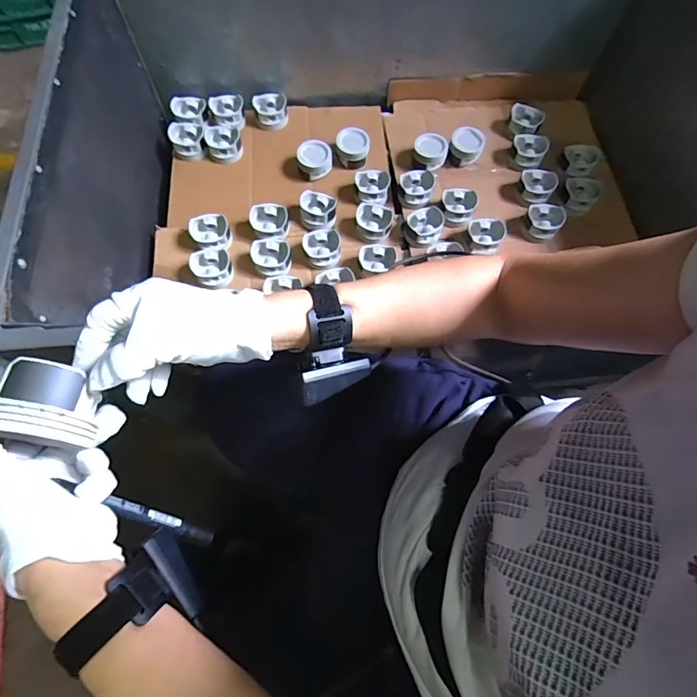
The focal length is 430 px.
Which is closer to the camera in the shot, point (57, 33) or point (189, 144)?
point (57, 33)

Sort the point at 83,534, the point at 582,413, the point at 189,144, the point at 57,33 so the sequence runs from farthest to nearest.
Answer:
the point at 189,144 → the point at 57,33 → the point at 83,534 → the point at 582,413

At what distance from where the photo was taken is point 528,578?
24.8 cm

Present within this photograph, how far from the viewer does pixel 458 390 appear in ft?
1.695

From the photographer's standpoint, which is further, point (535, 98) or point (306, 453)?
point (535, 98)

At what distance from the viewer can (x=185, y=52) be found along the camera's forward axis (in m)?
0.916

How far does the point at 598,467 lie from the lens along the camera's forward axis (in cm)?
24.0

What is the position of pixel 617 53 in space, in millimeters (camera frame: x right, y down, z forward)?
(592, -651, 952)

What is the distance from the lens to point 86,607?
10.39 inches

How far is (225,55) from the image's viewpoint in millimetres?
943

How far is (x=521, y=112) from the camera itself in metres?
1.008

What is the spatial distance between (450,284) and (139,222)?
747 millimetres

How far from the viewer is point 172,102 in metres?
0.975

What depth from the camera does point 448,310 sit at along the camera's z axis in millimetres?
371

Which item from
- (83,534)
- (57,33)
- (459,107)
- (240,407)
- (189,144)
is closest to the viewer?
(83,534)

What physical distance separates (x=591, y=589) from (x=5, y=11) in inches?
81.53

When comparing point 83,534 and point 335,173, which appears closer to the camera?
point 83,534

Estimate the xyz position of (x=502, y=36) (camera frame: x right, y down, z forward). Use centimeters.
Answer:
(35.1, -71.0, 98.5)

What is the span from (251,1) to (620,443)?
101.0 cm

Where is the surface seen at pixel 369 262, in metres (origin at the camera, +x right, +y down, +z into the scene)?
(0.042, -0.173, 0.868)

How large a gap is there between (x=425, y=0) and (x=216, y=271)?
710mm

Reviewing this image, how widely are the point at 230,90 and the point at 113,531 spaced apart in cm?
101.6

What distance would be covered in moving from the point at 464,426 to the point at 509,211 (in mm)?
693
